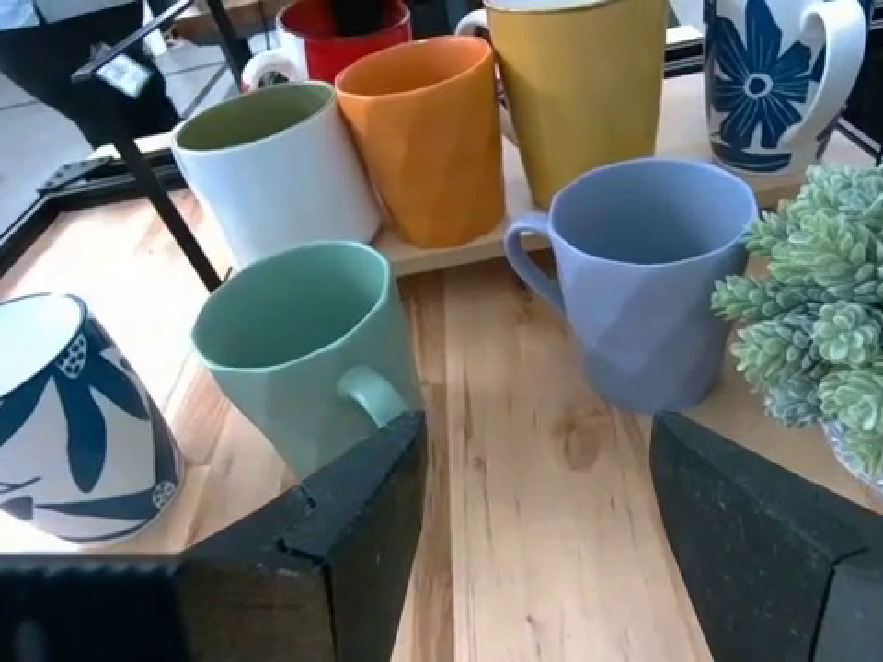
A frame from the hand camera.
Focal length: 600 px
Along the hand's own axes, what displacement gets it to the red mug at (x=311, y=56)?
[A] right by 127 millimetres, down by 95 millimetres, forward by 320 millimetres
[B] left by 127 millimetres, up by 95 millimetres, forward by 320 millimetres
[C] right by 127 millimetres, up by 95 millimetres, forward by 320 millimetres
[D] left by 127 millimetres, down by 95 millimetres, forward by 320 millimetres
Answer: [B] left by 127 millimetres, up by 95 millimetres, forward by 320 millimetres
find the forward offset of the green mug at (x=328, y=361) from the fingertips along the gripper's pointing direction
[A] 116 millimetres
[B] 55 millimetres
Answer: [A] 116 millimetres
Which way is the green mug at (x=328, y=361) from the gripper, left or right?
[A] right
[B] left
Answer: [B] left
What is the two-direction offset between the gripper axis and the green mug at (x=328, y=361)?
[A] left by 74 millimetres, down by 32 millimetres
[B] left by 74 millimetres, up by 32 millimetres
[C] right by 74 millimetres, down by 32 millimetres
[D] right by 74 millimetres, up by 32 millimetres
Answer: [A] left by 74 millimetres, down by 32 millimetres
